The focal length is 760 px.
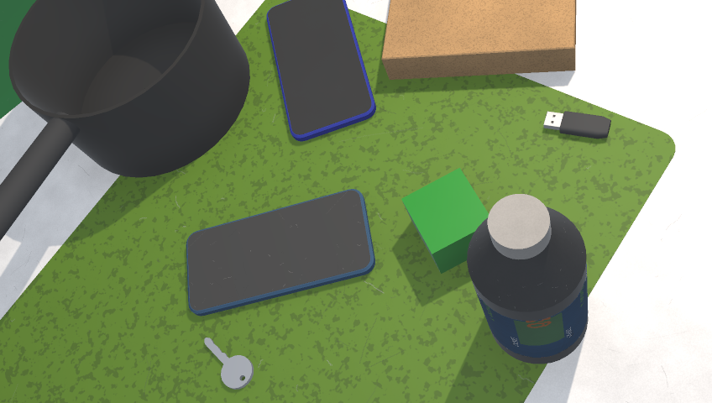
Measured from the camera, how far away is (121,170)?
63.1 cm

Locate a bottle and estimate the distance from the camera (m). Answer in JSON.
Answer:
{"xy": [531, 279], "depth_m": 0.384}

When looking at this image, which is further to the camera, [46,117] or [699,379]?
[46,117]

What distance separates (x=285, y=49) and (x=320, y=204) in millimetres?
159

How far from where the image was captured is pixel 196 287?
1.851 feet

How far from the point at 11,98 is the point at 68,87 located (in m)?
1.185

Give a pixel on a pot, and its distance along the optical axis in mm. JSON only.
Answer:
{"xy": [112, 69], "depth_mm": 701}

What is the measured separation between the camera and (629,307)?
48.1 cm

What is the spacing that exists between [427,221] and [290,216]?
11.5 cm

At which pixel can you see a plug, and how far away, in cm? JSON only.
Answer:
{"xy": [578, 124], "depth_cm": 54.0}

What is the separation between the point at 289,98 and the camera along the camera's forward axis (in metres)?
0.623

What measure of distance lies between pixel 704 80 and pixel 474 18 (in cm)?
17.1

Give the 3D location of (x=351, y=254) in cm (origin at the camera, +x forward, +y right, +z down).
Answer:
(54.2, -0.3, 3.8)

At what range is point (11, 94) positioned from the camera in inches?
68.16

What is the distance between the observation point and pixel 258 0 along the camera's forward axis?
27.45 inches

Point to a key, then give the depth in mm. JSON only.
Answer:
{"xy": [232, 367], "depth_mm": 532}

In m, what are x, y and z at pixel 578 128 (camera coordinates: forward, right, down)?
(0.539, 0.158, -0.052)

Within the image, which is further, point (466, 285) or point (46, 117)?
point (46, 117)

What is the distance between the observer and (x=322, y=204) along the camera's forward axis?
0.567 metres

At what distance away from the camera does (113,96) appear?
68.4 cm

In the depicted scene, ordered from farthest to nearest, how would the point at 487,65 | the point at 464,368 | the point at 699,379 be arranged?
the point at 487,65, the point at 464,368, the point at 699,379
